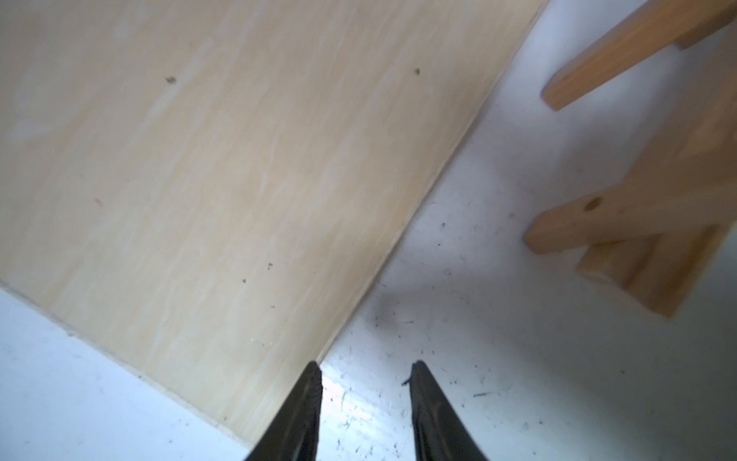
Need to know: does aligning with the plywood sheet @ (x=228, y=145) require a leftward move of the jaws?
Yep
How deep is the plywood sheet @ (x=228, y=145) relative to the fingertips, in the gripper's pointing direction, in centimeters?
6.9 centimetres
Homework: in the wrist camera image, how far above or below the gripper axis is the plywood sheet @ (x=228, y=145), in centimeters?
Up by 6.5 centimetres
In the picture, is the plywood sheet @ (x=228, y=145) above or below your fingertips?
Above
